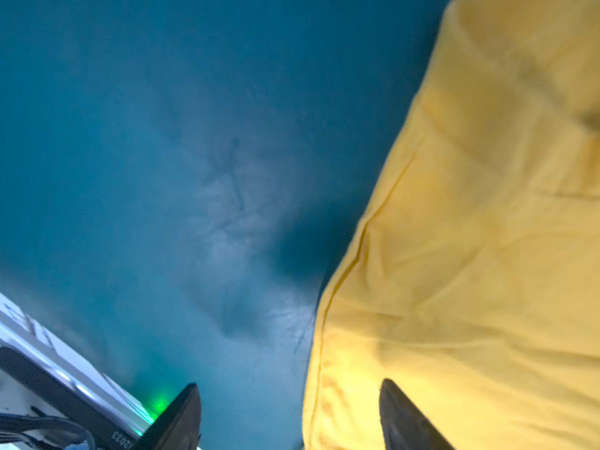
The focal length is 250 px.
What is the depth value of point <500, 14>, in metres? 0.065 metres
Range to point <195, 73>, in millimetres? 79 millimetres
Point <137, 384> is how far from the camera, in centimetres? 13.6 centimetres
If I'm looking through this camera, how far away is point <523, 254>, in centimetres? 8.3 centimetres
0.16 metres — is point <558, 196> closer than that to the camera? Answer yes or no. Yes
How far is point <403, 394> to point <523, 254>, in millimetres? 57 millimetres
